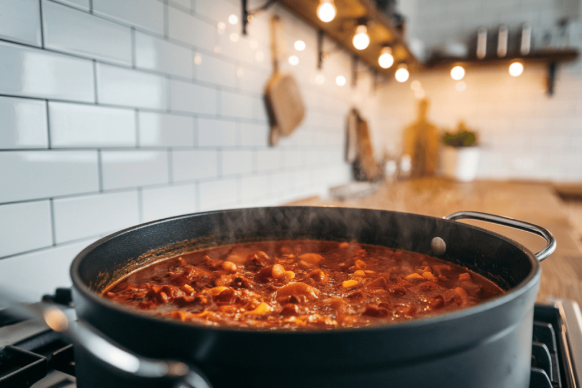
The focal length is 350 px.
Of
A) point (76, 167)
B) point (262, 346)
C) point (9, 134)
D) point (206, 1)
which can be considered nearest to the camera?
point (262, 346)

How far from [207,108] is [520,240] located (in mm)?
1278

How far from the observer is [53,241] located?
0.90 m

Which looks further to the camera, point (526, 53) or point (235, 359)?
point (526, 53)

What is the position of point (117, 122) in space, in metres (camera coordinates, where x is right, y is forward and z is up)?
(-0.51, 1.02, 0.21)

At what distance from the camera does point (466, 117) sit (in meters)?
3.48

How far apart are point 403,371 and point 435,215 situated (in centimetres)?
127

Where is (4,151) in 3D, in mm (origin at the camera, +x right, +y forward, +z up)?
(-641, 776, 94)

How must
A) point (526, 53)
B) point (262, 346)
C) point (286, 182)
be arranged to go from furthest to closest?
point (526, 53) → point (286, 182) → point (262, 346)

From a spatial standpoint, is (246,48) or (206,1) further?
(246,48)

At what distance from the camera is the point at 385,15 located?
6.82 feet

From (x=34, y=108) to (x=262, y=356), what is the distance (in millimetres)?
843

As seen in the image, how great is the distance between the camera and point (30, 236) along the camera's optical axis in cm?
85

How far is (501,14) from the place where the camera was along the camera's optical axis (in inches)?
130

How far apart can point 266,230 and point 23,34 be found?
0.74 m

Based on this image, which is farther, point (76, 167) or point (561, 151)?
point (561, 151)

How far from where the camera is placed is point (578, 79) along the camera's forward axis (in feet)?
10.0

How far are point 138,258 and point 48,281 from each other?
0.34 m

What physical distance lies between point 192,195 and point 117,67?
51cm

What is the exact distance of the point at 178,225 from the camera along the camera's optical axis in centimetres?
84

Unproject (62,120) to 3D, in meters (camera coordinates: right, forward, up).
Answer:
(-0.58, 0.88, 0.19)

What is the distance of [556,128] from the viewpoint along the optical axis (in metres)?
3.16

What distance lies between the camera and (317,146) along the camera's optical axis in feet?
7.63
